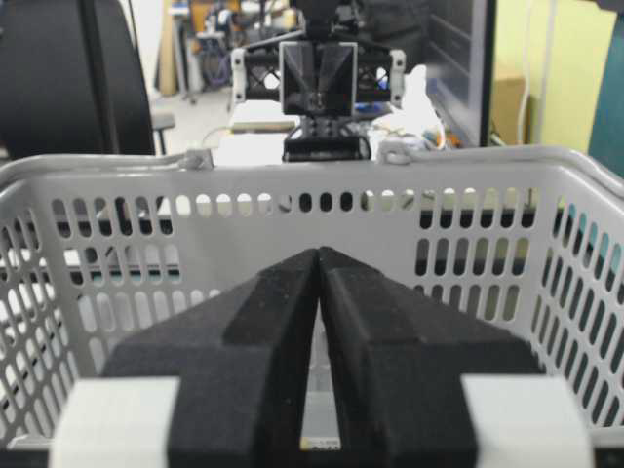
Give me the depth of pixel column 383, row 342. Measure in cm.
around 9.0 centimeters
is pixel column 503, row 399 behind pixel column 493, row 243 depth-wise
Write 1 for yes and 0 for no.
0
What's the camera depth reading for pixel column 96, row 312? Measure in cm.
around 44.2 centimeters
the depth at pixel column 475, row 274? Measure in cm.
around 42.8 centimeters
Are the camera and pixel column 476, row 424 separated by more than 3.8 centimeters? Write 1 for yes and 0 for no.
1
